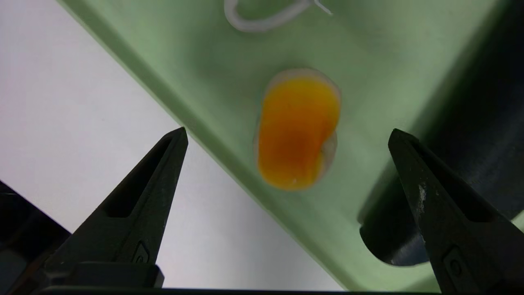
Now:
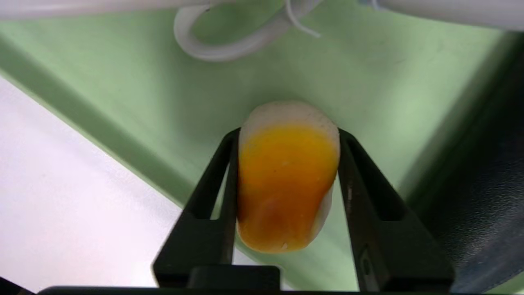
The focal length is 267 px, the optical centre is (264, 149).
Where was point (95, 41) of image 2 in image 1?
[160, 13]
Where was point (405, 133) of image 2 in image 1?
[402, 105]
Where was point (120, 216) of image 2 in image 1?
hidden
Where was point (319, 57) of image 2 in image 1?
[333, 35]
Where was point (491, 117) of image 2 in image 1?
[473, 90]
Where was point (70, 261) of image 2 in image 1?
hidden
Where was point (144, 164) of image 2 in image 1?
[183, 118]
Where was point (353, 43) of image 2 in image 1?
[360, 25]
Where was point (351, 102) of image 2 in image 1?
[357, 74]
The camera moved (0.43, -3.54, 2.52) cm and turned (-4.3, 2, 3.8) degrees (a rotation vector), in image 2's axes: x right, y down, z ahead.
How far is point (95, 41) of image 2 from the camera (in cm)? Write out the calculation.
Same point in image 1: (160, 13)
Lens distortion: small
Without the rotation = (160, 13) rotated by (4.3, -2, -3.8) degrees = (134, -8)
Parallax in y = -8 - 41 = -49 px
Pixels from centre = -8 - 149 = -157 px
Depth = (focal length * move down - pixels from centre * move ahead) / parallax = (267 * (-3.54) - (-157) * 2.52) / (-49) = (-945.18 - (-395.64)) / (-49) = -549.54 / (-49) = 11.2 cm
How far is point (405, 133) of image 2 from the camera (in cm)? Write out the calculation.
Same point in image 1: (402, 105)
Lens distortion: small
Without the rotation = (402, 105) rotated by (4.3, -2, -3.8) degrees = (389, 76)
Parallax in y = 76 - 133 = -57 px
Pixels from centre = 76 - 149 = -73 px
Depth = (focal length * move down - pixels from centre * move ahead) / parallax = (267 * (-3.54) - (-73) * 2.52) / (-57) = (-945.18 - (-183.96)) / (-57) = -761.22 / (-57) = 13.4 cm
